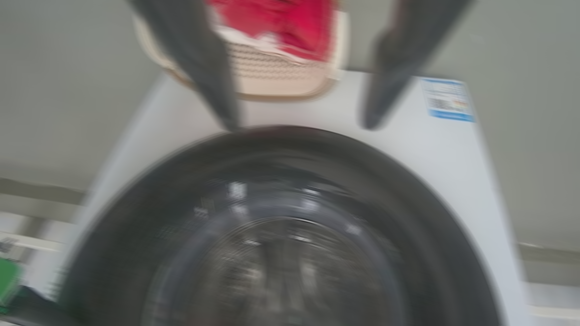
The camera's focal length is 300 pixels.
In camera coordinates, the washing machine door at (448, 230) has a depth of 36.9 centimeters.
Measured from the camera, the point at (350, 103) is 54.2 centimeters away.
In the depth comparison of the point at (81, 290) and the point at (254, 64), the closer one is the point at (81, 290).
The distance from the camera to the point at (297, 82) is 54.4 centimeters.
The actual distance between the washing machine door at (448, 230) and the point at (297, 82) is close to 34.8 centimeters.
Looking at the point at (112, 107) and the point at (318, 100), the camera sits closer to the point at (318, 100).
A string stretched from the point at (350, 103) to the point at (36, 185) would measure 154.6 centimeters.
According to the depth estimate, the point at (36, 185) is 138.3 centimeters from the camera.
